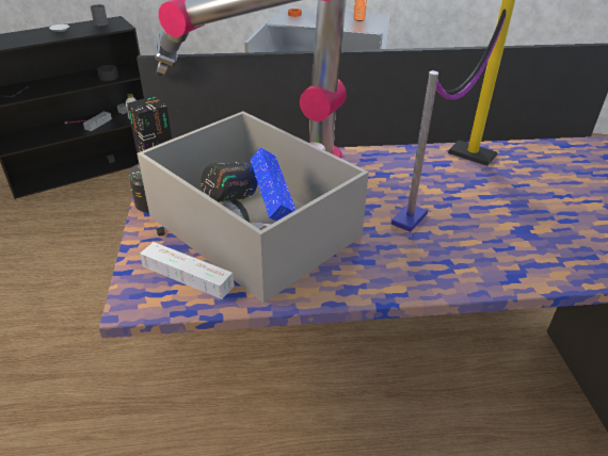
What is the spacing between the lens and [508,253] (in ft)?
3.86

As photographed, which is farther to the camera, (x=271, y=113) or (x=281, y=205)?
(x=271, y=113)

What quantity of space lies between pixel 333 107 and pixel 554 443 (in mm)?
1351

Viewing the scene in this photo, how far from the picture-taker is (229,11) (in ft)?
4.23

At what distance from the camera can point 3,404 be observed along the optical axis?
6.135ft

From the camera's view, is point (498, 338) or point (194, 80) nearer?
point (194, 80)

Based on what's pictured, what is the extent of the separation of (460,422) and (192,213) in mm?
1276

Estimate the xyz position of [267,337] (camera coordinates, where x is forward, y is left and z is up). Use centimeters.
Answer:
(213.2, 14.7, -43.6)

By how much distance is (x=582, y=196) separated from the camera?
4.453ft

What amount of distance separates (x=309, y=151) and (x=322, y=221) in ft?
0.69

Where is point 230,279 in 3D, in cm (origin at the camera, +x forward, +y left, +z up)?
(105.9, 14.5, -10.2)

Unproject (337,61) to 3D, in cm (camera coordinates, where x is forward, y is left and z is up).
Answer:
(127.3, -7.9, 39.4)

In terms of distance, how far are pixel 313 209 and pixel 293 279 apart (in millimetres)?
158

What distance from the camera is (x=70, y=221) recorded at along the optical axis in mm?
2724

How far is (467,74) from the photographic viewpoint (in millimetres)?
1676

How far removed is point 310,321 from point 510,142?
2.992ft

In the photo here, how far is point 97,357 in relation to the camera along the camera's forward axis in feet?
6.69

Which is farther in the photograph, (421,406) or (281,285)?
(421,406)

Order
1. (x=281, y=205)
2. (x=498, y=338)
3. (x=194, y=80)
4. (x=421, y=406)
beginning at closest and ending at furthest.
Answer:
(x=281, y=205), (x=194, y=80), (x=421, y=406), (x=498, y=338)

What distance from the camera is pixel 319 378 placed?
197.6 centimetres

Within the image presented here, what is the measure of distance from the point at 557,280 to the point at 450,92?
1.490ft

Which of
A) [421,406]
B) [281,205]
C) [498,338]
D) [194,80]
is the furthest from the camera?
[498,338]

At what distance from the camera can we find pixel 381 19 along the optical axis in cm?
244.3
